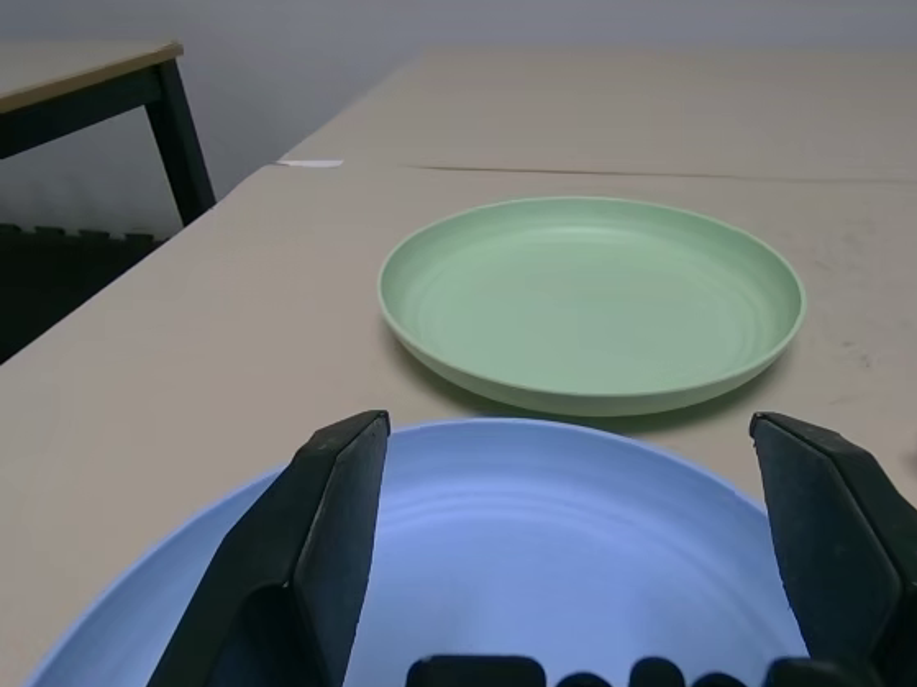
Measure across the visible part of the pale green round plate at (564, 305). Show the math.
Real size ≈ 18.3 cm
Edge pixels: (380, 297), (801, 316)
Size in pixels = √((801 - 380)² + (316 - 297)²) = 421 px
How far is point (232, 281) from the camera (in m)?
0.356
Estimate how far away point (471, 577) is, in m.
0.190
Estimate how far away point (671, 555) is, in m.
0.185
